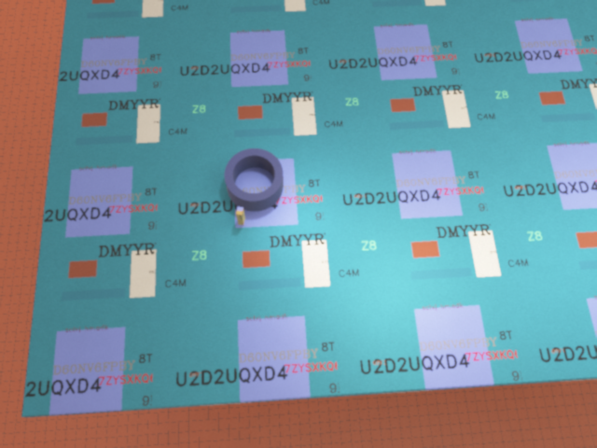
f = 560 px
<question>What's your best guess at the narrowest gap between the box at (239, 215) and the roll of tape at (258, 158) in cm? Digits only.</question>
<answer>1.6</answer>
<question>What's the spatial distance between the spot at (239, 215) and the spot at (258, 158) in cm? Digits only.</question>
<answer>12.1</answer>
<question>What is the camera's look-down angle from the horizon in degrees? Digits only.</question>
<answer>69</answer>
